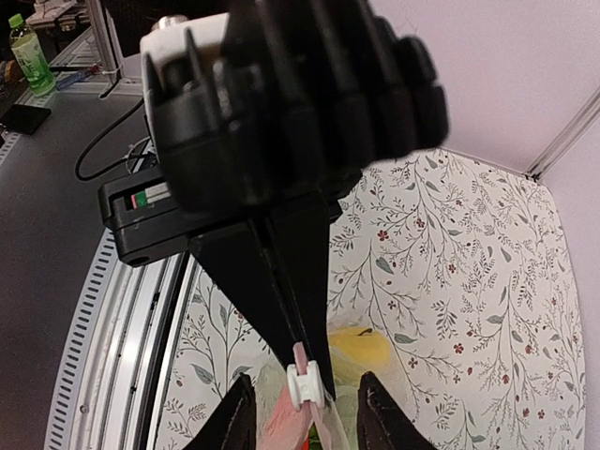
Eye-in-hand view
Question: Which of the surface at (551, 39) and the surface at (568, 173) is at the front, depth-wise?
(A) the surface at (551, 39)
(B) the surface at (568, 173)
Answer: A

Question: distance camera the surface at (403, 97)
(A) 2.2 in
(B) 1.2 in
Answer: B

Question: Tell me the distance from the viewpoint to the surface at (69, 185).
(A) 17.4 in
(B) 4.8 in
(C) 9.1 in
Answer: A

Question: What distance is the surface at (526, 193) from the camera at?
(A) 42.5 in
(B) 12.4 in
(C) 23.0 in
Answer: C

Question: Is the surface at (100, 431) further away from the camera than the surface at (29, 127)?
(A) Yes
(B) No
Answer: B

